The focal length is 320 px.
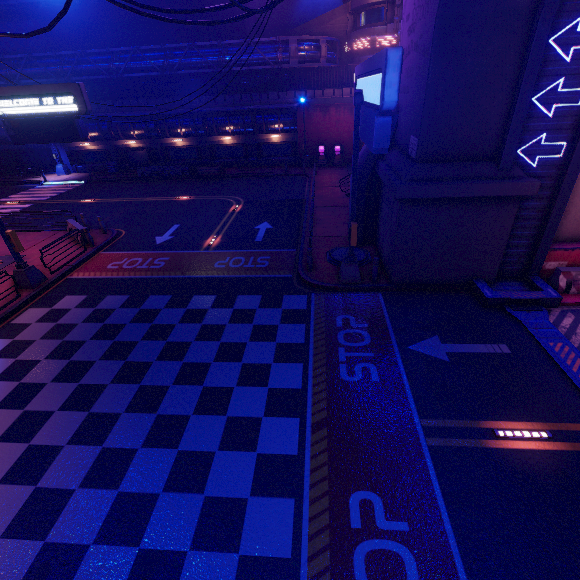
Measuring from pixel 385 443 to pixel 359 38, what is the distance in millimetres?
33538

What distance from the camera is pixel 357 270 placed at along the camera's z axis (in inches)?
494

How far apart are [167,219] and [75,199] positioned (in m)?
11.4

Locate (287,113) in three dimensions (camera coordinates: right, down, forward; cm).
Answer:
(-22, -1735, 3085)

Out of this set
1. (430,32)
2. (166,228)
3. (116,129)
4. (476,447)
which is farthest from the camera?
(116,129)

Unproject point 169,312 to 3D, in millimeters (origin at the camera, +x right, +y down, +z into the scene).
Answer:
(-4499, 823, 12095)

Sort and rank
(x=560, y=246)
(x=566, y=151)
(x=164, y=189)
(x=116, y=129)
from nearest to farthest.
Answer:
(x=566, y=151) → (x=560, y=246) → (x=164, y=189) → (x=116, y=129)

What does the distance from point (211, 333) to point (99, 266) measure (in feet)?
28.2

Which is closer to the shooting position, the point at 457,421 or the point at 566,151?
the point at 457,421

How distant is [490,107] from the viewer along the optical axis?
371 inches

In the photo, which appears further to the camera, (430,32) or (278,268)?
(278,268)

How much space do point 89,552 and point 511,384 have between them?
10004mm

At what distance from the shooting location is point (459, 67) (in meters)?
8.97

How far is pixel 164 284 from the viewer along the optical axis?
13.9 m

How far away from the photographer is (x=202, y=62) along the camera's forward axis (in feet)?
90.3

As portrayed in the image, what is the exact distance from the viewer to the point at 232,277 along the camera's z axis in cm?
1407

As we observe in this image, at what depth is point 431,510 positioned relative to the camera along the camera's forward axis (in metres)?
6.14

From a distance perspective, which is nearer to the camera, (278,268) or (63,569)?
(63,569)

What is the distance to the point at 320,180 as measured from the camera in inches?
1063

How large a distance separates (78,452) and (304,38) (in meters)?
31.9

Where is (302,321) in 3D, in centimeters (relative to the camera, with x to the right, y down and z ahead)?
(45, 108, 1118)

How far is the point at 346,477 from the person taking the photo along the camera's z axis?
6.74 m

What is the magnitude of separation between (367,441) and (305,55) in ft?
102
